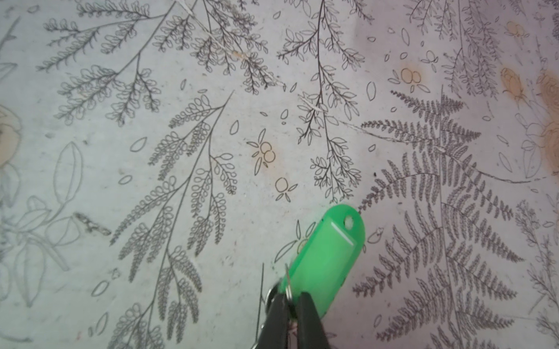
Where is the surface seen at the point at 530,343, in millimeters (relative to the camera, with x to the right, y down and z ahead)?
(126, 79, 130)

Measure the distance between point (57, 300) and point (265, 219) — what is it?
72 mm

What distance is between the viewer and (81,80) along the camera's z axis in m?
0.10

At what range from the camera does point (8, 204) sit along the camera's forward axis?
3.60 inches

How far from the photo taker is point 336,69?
132mm

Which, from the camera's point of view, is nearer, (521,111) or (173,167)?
(173,167)

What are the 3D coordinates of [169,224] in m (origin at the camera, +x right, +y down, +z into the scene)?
(-0.041, 0.017, 0.102)

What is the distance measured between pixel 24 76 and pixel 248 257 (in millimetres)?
104

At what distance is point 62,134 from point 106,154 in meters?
0.02

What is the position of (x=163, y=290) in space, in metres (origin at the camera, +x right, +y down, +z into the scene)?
(-0.041, 0.038, 0.097)

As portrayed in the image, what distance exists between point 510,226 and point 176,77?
0.609ft

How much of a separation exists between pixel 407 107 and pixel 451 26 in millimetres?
72

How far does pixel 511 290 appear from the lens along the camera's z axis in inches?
5.24

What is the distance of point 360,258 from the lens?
0.12 metres

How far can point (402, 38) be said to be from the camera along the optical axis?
14.8 centimetres

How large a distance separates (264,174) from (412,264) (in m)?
0.08

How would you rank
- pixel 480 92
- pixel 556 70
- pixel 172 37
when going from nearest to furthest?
pixel 172 37, pixel 480 92, pixel 556 70

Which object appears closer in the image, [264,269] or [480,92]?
[264,269]

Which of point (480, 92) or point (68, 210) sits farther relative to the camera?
point (480, 92)

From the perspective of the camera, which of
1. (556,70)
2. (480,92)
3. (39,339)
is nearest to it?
(39,339)

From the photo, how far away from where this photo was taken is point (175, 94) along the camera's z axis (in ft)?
0.36

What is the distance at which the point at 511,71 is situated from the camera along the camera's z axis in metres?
0.17

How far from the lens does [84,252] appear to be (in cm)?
9.4
